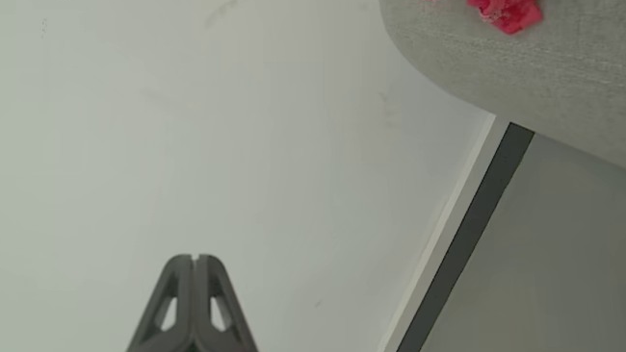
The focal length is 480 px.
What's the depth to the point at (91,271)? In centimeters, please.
56.9
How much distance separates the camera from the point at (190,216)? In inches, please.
23.2
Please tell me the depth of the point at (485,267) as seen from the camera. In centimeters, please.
71.5
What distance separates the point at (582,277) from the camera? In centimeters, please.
58.9
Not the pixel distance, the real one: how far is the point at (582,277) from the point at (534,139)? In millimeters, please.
191
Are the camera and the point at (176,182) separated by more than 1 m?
no
